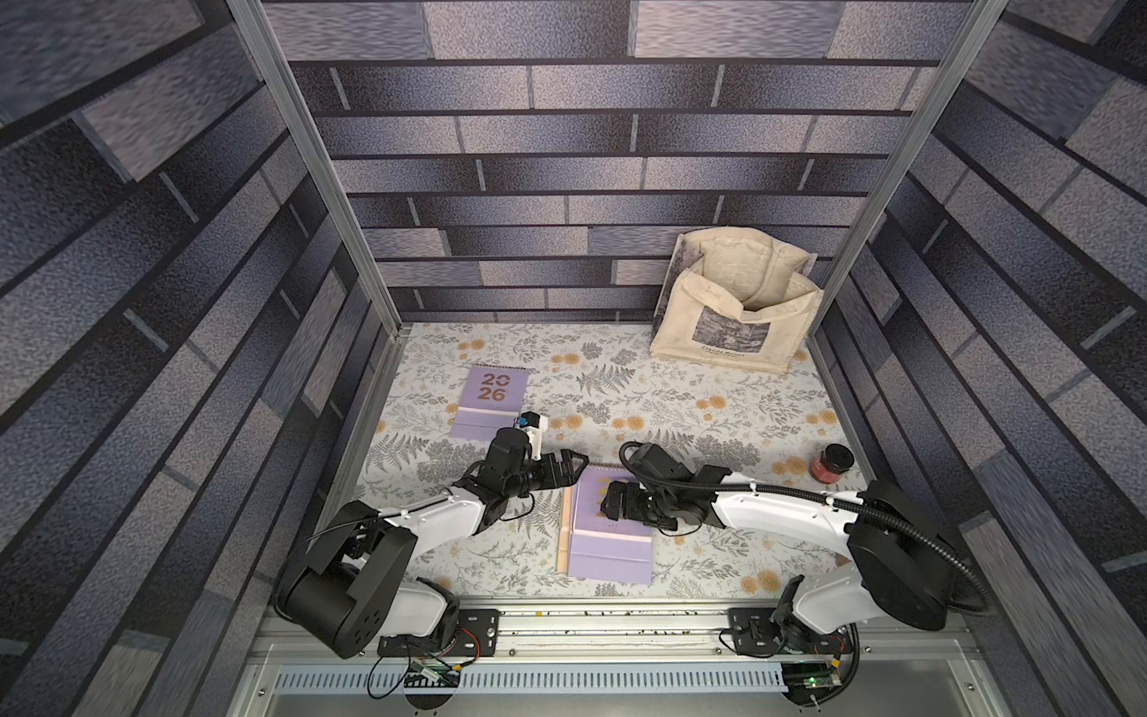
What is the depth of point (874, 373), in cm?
100.0
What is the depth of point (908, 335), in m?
0.89
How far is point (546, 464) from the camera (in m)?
0.80
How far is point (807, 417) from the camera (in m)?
1.04
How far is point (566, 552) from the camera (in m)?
0.82
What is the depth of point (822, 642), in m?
0.63
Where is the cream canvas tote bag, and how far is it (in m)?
(745, 299), 1.135 m
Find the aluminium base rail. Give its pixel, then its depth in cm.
(691, 649), 74.5 cm
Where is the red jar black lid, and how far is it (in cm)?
(834, 460), 87.6 cm
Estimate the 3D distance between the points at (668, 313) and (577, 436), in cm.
36.8
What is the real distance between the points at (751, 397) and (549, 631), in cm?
69.5
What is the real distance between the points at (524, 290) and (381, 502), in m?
0.63
